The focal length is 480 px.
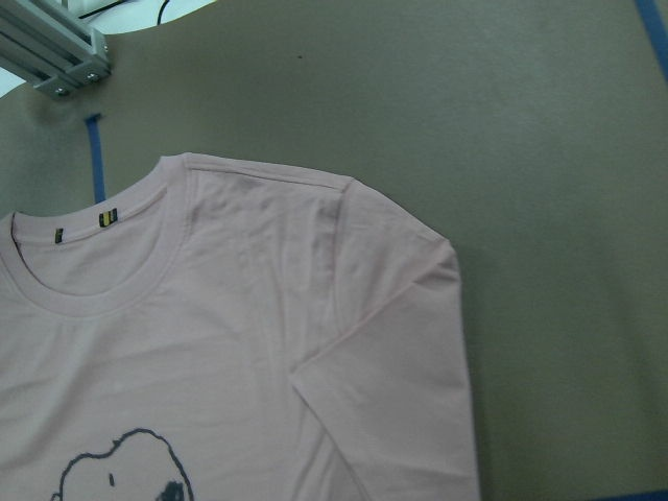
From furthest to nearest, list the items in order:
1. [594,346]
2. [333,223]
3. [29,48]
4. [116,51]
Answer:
[116,51], [29,48], [333,223], [594,346]

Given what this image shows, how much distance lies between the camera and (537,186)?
28.9 cm

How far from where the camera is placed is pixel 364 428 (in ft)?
0.949

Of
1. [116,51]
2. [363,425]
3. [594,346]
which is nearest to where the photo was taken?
[594,346]

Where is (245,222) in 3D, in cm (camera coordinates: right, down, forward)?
(-6.4, -1.9, 34.5)

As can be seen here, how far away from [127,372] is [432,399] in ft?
0.723

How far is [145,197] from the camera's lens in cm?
37.5

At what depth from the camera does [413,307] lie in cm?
29.5

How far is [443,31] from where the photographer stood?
1.064 ft

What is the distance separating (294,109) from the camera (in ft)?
1.145

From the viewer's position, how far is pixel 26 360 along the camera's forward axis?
38.5 centimetres

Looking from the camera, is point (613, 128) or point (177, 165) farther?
point (177, 165)

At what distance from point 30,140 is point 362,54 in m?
0.302

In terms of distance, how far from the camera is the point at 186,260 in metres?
0.354

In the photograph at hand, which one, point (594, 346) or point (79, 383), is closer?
point (594, 346)

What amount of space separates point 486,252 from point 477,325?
0.044 metres

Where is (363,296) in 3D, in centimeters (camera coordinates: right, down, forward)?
(1.8, 3.1, 30.8)

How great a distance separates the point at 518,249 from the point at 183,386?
0.241m

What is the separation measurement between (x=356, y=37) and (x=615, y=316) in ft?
0.810

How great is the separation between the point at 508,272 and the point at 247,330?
17.3 centimetres

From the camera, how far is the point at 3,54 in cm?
35.4

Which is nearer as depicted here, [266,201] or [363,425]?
[363,425]

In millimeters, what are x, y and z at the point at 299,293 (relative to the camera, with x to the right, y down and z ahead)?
(-24, 30, 322)
